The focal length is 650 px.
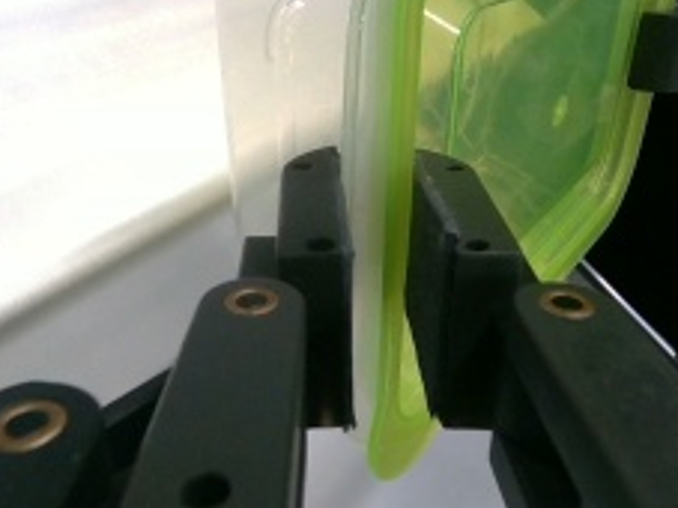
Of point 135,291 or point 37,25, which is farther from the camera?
point 37,25

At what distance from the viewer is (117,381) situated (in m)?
0.32

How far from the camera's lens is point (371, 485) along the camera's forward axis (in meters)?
0.38

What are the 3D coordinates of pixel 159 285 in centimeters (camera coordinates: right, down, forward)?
(-10.0, 1.7, 36.0)

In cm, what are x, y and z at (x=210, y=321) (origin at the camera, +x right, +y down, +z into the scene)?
(-1.4, 0.7, 7.3)

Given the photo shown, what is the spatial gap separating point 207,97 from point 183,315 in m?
0.17

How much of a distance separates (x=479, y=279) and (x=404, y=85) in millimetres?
33

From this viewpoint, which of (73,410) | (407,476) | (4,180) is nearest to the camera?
(73,410)

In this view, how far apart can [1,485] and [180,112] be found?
1.323 ft

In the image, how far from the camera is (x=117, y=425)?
67 millimetres

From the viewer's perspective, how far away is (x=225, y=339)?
2.74 inches

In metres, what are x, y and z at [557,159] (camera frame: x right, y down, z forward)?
(0.074, -0.032, 0.221)

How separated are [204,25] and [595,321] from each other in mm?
469

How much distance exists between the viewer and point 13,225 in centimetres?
33.6

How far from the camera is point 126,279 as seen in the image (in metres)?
0.35

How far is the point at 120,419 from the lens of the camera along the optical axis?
2.66 inches

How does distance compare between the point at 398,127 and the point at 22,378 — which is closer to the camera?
the point at 398,127

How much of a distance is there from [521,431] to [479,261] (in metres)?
0.02

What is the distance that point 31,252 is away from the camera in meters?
0.33

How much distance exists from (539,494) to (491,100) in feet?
0.45

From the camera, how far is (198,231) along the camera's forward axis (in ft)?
1.28

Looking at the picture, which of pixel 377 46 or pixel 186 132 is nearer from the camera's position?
pixel 377 46

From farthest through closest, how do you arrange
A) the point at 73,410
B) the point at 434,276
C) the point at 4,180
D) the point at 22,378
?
1. the point at 4,180
2. the point at 22,378
3. the point at 434,276
4. the point at 73,410
